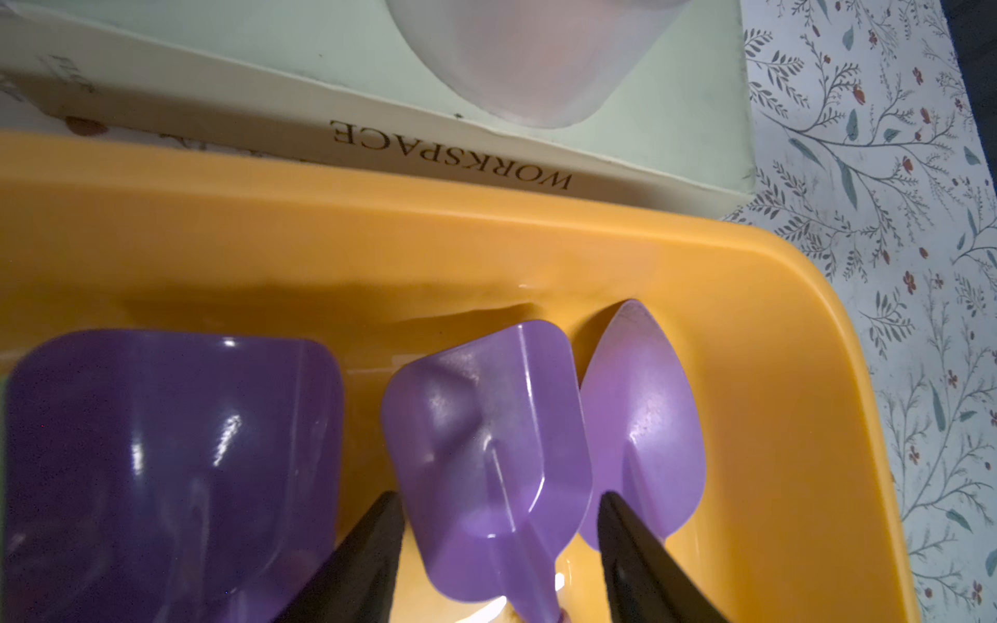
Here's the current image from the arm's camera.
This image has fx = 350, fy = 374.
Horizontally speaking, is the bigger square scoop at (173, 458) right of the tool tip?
no

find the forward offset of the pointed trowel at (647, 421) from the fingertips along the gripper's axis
Roughly 0.048 m.

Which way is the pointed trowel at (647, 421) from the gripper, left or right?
It's right for the pointed trowel at (647, 421).

